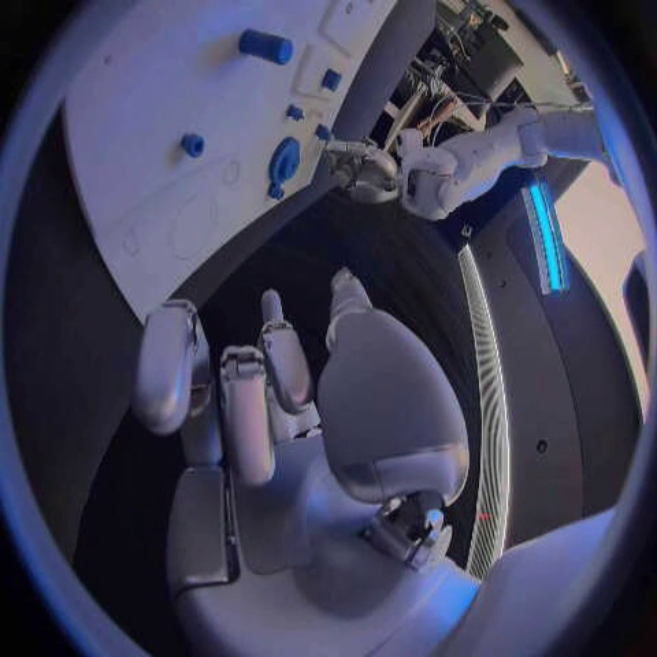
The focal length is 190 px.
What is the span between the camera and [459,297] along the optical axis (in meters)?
1.511

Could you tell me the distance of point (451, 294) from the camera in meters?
1.418

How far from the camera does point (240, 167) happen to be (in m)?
0.170

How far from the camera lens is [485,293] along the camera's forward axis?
1.438 metres

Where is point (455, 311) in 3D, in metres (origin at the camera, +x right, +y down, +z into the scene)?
(1.141, -0.116, 1.349)

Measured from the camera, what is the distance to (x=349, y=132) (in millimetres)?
378

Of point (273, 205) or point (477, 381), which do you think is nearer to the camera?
point (273, 205)

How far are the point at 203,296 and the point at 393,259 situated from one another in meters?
1.155

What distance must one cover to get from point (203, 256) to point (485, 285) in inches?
89.42

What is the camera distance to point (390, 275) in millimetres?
1066

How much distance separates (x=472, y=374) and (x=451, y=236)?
1.627 meters

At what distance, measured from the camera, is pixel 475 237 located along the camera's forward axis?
1832mm

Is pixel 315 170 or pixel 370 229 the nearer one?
pixel 315 170

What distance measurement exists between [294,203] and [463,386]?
136.0 centimetres

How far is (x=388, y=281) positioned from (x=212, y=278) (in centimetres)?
96.3

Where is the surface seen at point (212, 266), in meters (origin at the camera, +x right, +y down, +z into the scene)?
(-0.174, -0.078, 0.254)

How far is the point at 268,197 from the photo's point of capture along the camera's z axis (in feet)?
0.892

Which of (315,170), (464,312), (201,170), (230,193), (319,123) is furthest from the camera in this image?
(464,312)

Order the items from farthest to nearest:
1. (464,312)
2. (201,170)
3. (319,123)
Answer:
(464,312) > (319,123) > (201,170)

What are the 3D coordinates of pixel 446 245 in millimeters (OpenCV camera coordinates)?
(1550, -828, 1911)

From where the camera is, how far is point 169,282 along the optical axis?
6.48 inches

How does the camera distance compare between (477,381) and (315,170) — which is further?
(477,381)

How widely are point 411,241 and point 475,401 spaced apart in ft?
3.825
